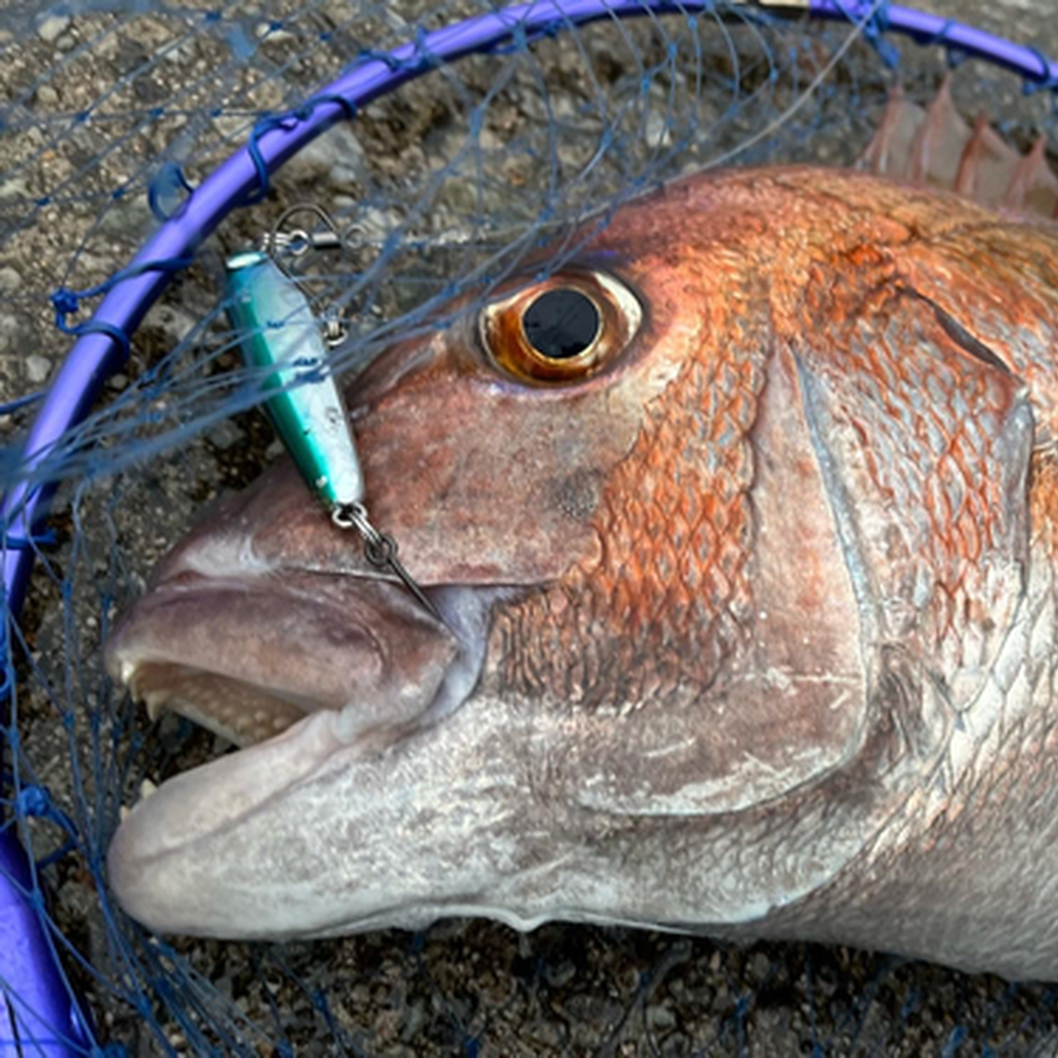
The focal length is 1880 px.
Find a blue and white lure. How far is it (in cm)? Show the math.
Location: (306, 382)
Opposite edges: (258, 249), (438, 619)
Size in pixels = √((438 − 258)² + (619 − 249)²) = 411 px
Real size ≈ 7.6 cm
Distance = focal length × real size / size in pixels = 1880 × 7.6 / 411 = 34.8 cm
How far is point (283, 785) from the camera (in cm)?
32.8
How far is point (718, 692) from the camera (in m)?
0.338
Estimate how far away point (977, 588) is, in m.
0.352
